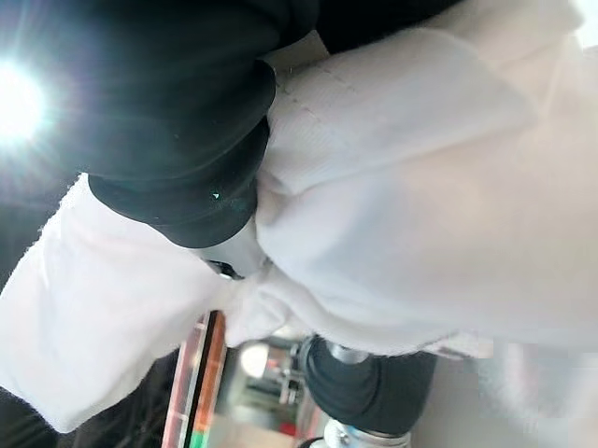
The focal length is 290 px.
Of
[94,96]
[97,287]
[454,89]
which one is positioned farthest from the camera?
[97,287]

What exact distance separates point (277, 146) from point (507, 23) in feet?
0.192

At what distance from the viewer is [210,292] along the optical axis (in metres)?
0.115

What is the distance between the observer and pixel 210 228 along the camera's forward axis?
0.068 meters

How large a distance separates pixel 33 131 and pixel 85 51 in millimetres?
21

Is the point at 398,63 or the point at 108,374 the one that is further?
the point at 108,374

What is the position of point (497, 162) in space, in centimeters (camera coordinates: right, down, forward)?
(5.3, -1.8, 7.3)

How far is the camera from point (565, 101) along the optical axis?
0.233 feet

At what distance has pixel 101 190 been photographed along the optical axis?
0.064m

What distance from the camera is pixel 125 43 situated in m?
0.041

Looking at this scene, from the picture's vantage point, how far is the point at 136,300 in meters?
0.112

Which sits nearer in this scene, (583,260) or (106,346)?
(583,260)

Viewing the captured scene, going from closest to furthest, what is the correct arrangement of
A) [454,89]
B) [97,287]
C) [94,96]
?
[94,96] < [454,89] < [97,287]

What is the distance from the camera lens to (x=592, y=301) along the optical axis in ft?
0.241

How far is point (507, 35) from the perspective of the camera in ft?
0.215

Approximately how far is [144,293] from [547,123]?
134 mm

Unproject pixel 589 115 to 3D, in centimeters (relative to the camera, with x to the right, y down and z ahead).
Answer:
(7.4, -3.0, 7.0)

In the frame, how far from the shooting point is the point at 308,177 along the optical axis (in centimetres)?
6.6

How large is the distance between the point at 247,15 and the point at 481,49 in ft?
0.178

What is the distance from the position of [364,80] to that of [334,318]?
0.075 m

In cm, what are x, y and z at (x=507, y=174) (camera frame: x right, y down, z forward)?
(5.6, -1.6, 7.3)

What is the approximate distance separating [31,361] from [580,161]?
7.98 inches
